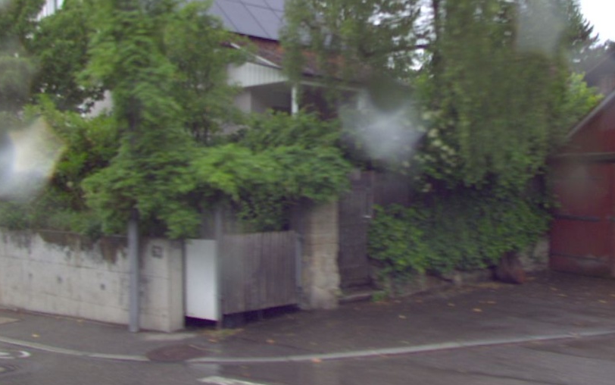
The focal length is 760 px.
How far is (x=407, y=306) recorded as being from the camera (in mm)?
11058

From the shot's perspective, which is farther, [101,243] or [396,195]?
[396,195]

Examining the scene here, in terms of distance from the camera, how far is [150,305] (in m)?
10.1

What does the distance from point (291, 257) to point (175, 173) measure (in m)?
2.00

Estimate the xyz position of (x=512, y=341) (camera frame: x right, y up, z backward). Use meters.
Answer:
(2.37, -1.68, -8.74)

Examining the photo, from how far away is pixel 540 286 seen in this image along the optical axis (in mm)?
13417

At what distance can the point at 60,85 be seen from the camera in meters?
15.8

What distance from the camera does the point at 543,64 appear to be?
35.9 feet

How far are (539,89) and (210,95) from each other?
19.1 feet

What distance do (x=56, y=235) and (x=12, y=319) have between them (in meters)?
1.44

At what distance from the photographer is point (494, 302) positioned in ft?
37.4

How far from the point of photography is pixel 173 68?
9362 millimetres

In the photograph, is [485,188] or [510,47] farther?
[485,188]

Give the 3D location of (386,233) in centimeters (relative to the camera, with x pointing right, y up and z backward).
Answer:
(122, -62, -1167)

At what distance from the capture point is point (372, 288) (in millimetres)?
11664

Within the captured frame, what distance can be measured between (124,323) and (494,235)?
22.5ft

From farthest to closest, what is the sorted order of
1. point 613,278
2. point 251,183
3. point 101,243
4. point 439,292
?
point 613,278, point 439,292, point 101,243, point 251,183

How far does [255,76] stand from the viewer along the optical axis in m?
19.6

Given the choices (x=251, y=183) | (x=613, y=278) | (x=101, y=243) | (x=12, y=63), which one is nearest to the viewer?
(x=251, y=183)

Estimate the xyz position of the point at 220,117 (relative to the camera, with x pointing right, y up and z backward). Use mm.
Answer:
(-1567, 1304, -13530)

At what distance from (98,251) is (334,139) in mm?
4019

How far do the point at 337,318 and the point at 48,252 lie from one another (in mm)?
4875

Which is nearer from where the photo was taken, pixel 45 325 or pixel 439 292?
pixel 45 325
